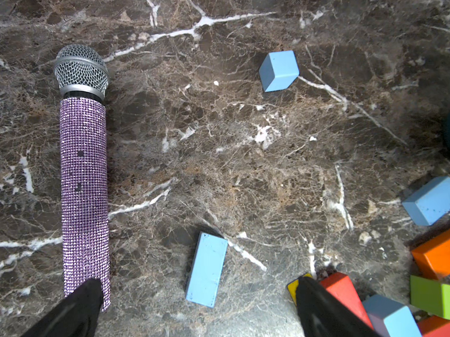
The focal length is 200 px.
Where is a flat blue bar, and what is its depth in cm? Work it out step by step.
Pixel: (206, 269)
Opposite edges: (192, 266), (221, 272)
Size in pixels = √((221 − 192)² + (272 − 266)²) = 30 px
Actual size ≈ 3.0 cm
Depth = focal length × actual size / size in pixels = 200 × 3.0 / 30 = 20.0 cm
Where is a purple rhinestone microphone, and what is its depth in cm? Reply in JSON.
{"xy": [84, 184], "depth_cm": 17.6}
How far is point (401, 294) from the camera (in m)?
0.222
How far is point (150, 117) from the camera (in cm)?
23.3
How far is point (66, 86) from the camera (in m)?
0.187
